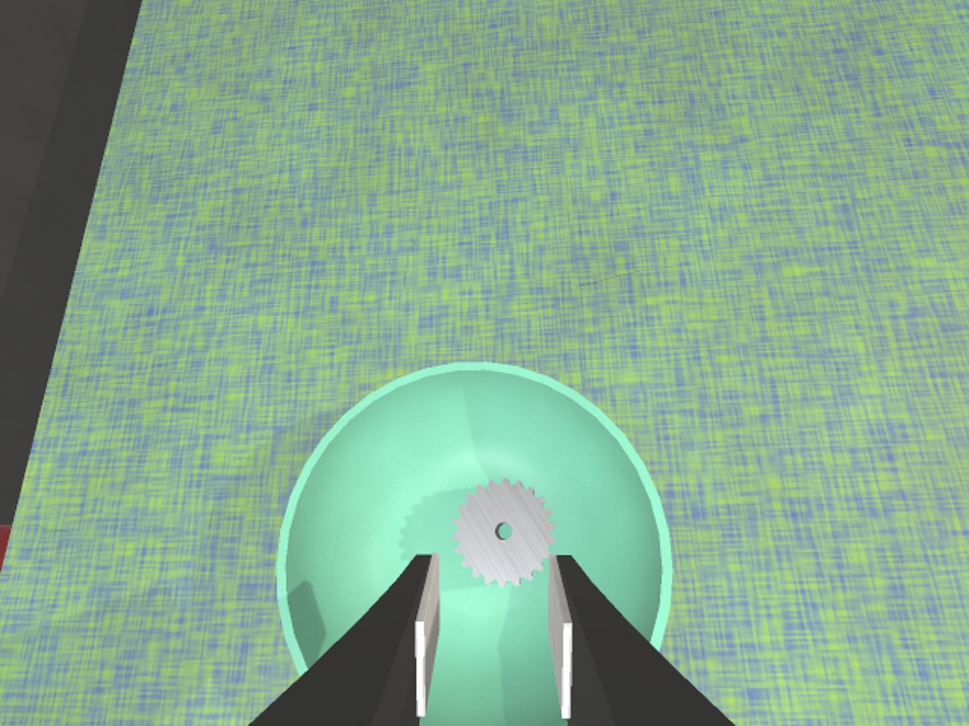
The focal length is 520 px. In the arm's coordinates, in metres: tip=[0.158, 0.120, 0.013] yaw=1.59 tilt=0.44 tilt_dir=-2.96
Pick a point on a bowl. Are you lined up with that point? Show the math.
Bowl: at (411, 501)
Spot straight below the gripper: (509, 570)
Error right in the image: about -0.039 m
Error up in the image: about 0.024 m
Image right, in the arm's axes = (cos(yaw), sin(yaw)) = (cos(1.59), sin(1.59)) = (-0.019, 1.000)
Image up, in the arm's axes = (-sin(yaw), cos(yaw)) = (-1.000, -0.019)
Move = error right * image right + error up * image up = -0.039 * (-0.019, 1.000) + 0.024 * (-1.000, -0.019) = (-0.023, -0.039) m
New position = tip + move = (0.158, 0.120) + (-0.023, -0.039) = (0.135, 0.081) m
Distance to move = sqrt((-0.023)^2 + (-0.039)^2) = 0.045 m
Lined up (within 0.02 m)? 0.045 >= 0.02, so no
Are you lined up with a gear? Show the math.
Gear: at (494, 549)
Spot straight below the gripper: (509, 570)
Error right in the image: about -0.005 m
Error up in the image: about 0.007 m
Image right, in the arm's axes = (cos(yaw), sin(yaw)) = (cos(1.59), sin(1.59)) = (-0.019, 1.000)
Image up, in the arm's axes = (-sin(yaw), cos(yaw)) = (-1.000, -0.019)
Move = error right * image right + error up * image up = -0.005 * (-0.019, 1.000) + 0.007 * (-1.000, -0.019) = (-0.007, -0.005) m
New position = tip + move = (0.158, 0.120) + (-0.007, -0.005) = (0.151, 0.115) m
Distance to move = sqrt((-0.007)^2 + (-0.005)^2) = 0.009 m
Lined up (within 0.02 m)? 0.009 < 0.02, so yes
